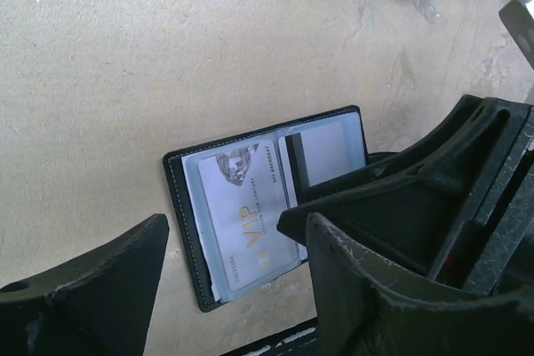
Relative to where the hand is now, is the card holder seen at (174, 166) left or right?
Left.
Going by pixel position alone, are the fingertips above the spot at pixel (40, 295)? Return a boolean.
True.
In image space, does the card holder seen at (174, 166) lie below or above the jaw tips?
Above.
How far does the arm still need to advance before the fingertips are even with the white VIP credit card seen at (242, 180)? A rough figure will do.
6 cm.
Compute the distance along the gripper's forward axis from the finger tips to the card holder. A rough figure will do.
5 cm.
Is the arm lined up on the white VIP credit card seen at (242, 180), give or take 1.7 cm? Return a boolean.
False
